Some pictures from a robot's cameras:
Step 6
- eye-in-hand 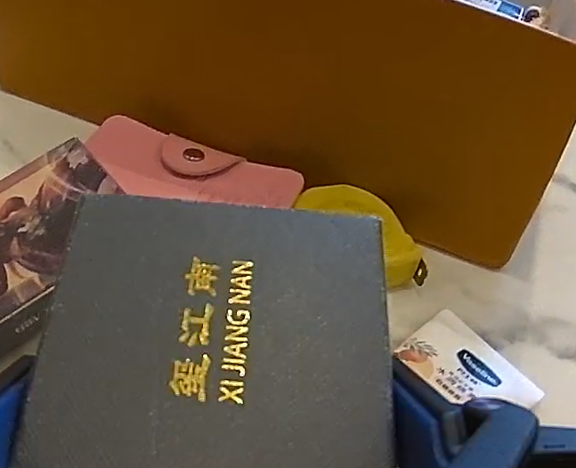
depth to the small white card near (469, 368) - 25.4cm.
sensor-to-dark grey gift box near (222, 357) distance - 11.7cm.
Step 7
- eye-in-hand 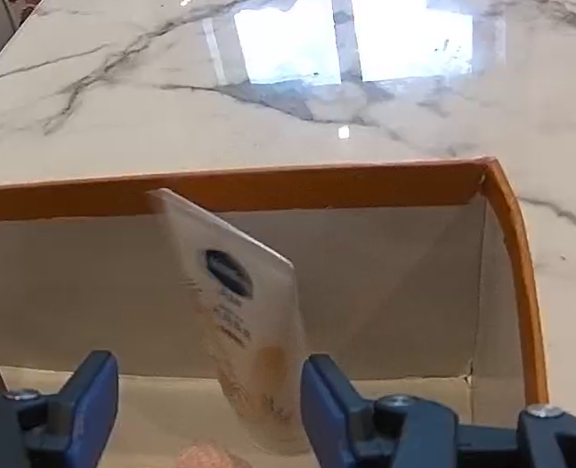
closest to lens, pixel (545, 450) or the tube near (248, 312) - Pixel (545, 450).
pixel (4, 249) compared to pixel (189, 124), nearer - Pixel (4, 249).
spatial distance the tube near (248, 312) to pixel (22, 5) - 128.2cm.
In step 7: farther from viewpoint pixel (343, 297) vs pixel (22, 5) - Pixel (22, 5).
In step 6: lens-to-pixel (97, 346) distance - 11.5cm.
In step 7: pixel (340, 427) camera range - 10.3cm.
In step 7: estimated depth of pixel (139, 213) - 22.0cm.
